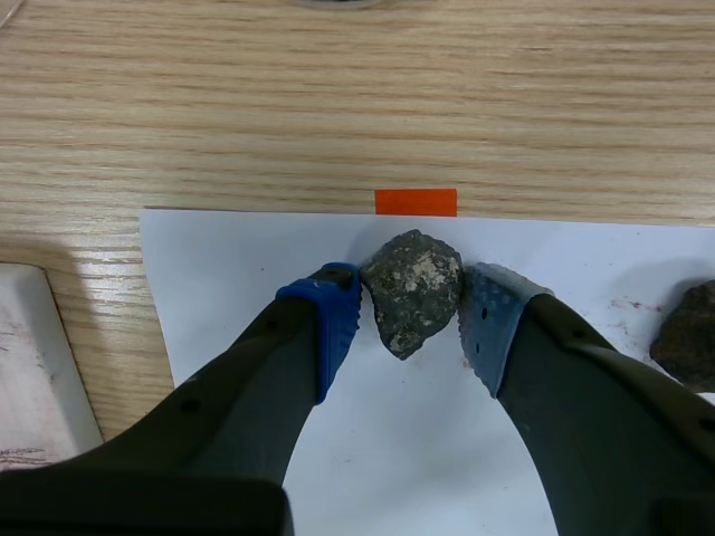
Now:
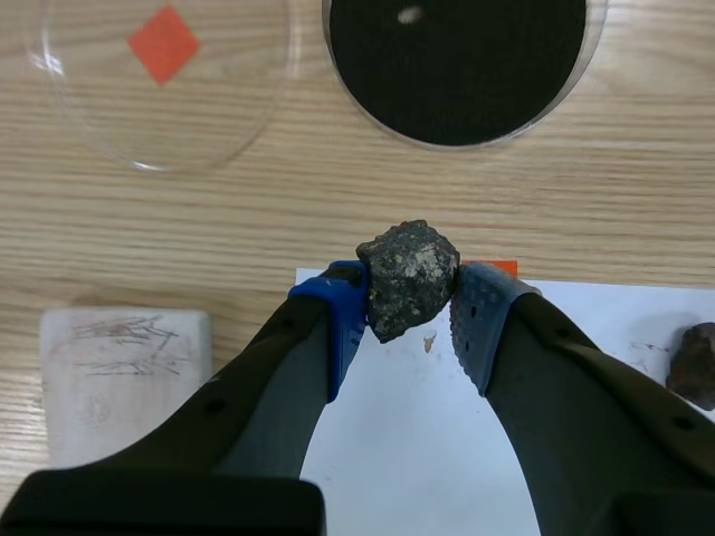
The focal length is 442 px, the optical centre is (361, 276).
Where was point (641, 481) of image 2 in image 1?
on the gripper
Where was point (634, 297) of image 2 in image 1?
[625, 239]
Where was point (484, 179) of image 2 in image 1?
[405, 58]
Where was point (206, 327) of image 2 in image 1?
[34, 289]
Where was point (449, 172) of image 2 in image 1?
[348, 48]
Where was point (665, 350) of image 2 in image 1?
[656, 309]
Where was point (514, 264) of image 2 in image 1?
[452, 194]
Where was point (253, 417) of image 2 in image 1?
on the gripper
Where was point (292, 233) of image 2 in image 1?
[124, 155]
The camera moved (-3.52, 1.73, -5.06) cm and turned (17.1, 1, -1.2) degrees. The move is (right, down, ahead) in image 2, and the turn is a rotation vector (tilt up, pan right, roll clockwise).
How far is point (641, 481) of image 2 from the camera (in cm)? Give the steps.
Match in image 1: it moves with the camera, so can't triangulate
Depth ≈ 6.8 cm
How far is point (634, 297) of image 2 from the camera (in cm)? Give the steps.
Match in image 1: (625, 239)
Lens distortion: small
Without the rotation = (625, 239) rotated by (-17.1, -1, 1.2) degrees = (620, 378)
Parallax in y = 378 - 297 = 81 px
Pixels from centre = 378 - 276 = 102 px
Depth = (focal length × move down - pixels from centre × move ahead) / parallax = (442 × 1.73 - 102 × (-5.06)) / 81 = (764.66 - (-516.12)) / 81 = 1280.78 / 81 = 15.8 cm
